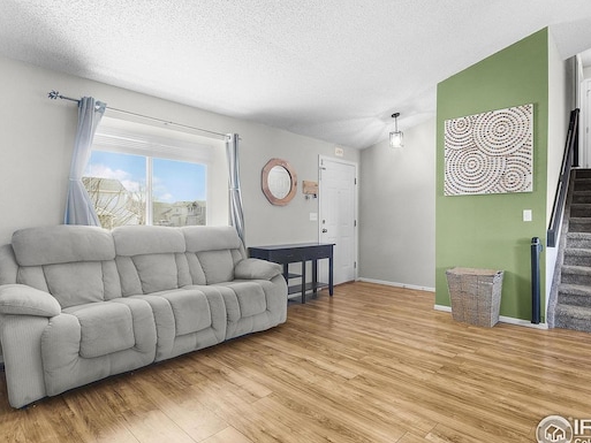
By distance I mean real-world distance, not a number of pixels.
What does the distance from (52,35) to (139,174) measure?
1.41 metres

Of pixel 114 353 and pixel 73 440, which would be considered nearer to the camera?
pixel 73 440

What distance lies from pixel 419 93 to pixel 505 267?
2276mm

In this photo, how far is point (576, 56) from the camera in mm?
5105

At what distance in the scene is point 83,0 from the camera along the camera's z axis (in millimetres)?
2302

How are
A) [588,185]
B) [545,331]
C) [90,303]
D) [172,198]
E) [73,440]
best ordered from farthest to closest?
[588,185]
[172,198]
[545,331]
[90,303]
[73,440]

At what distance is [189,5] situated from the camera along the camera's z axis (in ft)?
8.00

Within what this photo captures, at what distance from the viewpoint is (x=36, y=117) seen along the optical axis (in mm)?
2926

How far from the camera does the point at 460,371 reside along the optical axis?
8.04ft

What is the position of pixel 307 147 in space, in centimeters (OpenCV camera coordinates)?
(18, -107, 518)

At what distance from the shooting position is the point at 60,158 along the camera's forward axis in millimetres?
3049

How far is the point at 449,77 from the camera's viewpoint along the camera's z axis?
13.3 feet

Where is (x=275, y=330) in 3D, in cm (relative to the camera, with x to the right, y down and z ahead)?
(-19, 107, 343)

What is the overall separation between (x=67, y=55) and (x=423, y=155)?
14.4 feet

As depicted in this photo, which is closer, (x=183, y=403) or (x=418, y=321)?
(x=183, y=403)

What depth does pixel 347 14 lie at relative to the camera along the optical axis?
2747 mm

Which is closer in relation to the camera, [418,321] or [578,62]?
[418,321]

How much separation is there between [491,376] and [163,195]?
3426 mm

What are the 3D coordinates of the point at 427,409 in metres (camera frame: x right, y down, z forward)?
(0.75, 1.06, 1.95)

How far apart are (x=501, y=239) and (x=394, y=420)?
2625 millimetres

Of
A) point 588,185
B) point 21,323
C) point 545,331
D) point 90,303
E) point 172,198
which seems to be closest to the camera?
point 21,323

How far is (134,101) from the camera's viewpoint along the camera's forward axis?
347cm

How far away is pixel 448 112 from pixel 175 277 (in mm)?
3473
